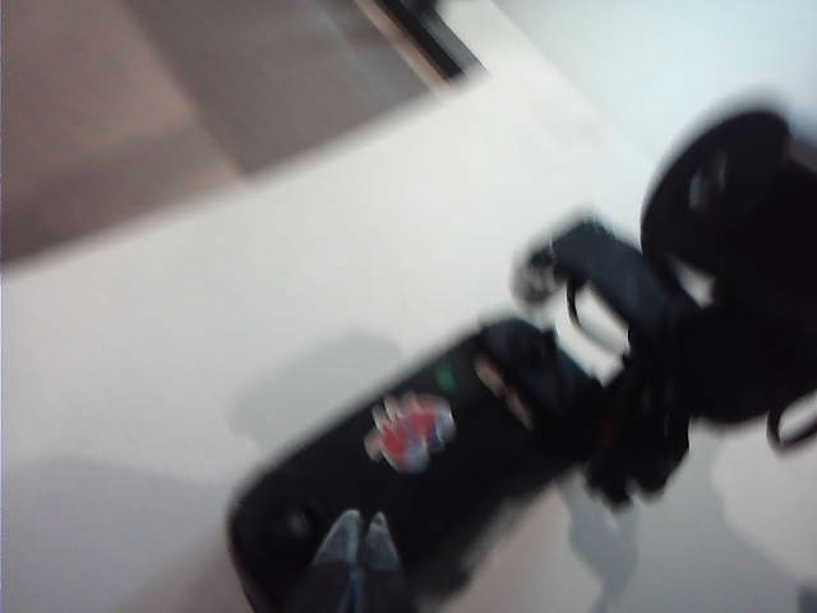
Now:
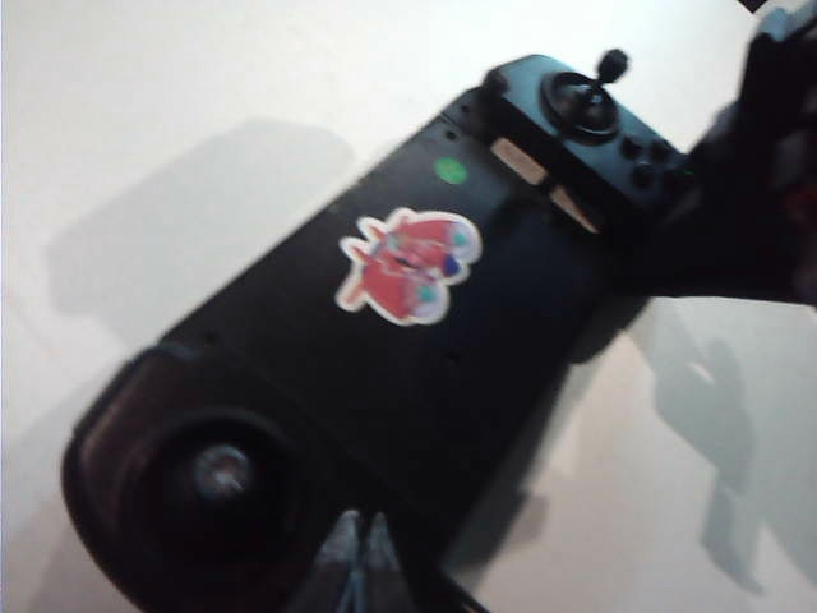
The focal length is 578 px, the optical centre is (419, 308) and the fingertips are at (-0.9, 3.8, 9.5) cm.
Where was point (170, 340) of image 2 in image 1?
[284, 466]
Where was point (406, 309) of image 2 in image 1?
[403, 461]
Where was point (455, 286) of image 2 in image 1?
[434, 453]
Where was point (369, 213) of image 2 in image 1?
[391, 400]
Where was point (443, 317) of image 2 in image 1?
[424, 471]
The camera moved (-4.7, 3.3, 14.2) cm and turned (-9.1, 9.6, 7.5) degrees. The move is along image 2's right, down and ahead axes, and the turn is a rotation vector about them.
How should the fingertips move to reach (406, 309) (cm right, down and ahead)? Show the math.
In image 1: (403, 461)
Lens distortion: small
With the camera's turn undone = (403, 461) rotated by (9.1, -9.6, -7.5) degrees = (321, 375)
Parallax in x = 321 - 406 = -85 px
Pixels from centre = 321 - 419 = -98 px
Depth = (focal length * move right - pixels from centre * move ahead) / parallax = (578 * (-4.7) - (-98) * 14.2) / (-85) = (-2716.6 - (-1391.6)) / (-85) = -1325 / (-85) = 15.6 cm
Right of the camera = (x - centre x) * depth / focal length = (406 - 419) * 15.6 / 578 = -0.4 cm
Down from the camera = (y - centre y) * depth / focal length = (309 - 308) * 15.6 / 578 = 0.0 cm
From the fingertips = (right, down, depth) - fingertips = (-0.4, 0.0, 15.6) - (-0.9, 3.8, 9.5) = (0.5, -3.8, 6.1) cm
Between the fingers? no
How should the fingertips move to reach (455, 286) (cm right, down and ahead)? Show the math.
In image 1: (434, 453)
Lens distortion: small
With the camera's turn undone = (434, 453) rotated by (9.1, -9.6, -7.5) degrees = (350, 362)
Parallax in x = 350 - 455 = -105 px
Pixels from centre = 350 - 419 = -69 px
Depth = (focal length * move right - pixels from centre * move ahead) / parallax = (578 * (-4.7) - (-69) * 14.2) / (-105) = (-2716.6 - (-979.8)) / (-105) = -1736.8 / (-105) = 16.5 cm
Right of the camera = (x - centre x) * depth / focal length = (455 - 419) * 16.5 / 578 = 1.0 cm
Down from the camera = (y - centre y) * depth / focal length = (286 - 308) * 16.5 / 578 = -0.6 cm
From the fingertips = (right, down, depth) - fingertips = (1.0, -0.6, 16.5) - (-0.9, 3.8, 9.5) = (1.9, -4.4, 7.0) cm
Between the fingers? no
